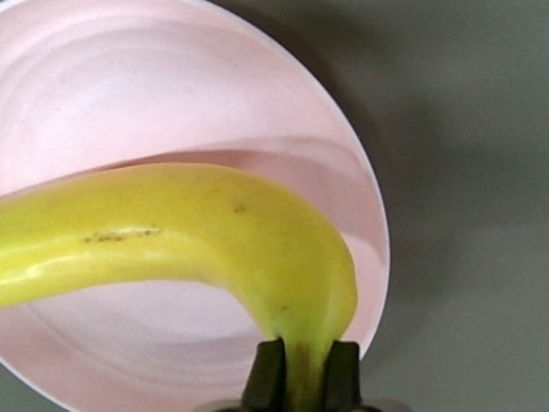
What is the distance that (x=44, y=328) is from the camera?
0.284 m

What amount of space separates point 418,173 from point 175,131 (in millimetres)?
97

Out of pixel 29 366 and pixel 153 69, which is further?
pixel 29 366

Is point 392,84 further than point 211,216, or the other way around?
point 392,84

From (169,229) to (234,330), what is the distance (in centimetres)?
9.9

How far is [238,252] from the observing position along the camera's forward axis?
0.539ft

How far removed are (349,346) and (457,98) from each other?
0.103m

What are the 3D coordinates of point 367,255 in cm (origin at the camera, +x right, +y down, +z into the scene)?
(3.6, 1.9, 22.0)

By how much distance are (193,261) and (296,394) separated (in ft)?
0.170

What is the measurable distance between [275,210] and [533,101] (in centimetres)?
10.5

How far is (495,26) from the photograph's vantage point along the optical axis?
19.2 centimetres

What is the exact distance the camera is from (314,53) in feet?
0.699

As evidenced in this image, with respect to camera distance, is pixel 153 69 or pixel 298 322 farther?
pixel 153 69

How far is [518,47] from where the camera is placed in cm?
19.2

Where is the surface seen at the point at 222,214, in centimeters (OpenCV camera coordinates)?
(-1.5, 0.2, 17.1)

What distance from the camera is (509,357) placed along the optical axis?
0.243m

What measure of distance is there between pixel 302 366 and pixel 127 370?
0.161 metres

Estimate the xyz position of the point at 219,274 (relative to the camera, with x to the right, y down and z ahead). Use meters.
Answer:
(-0.015, 0.019, 0.170)

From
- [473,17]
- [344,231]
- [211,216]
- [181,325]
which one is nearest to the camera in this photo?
[211,216]

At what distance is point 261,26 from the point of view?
214 millimetres

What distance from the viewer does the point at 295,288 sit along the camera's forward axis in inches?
6.11

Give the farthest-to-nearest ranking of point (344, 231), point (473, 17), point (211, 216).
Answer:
point (344, 231) > point (473, 17) > point (211, 216)

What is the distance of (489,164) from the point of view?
21.2cm
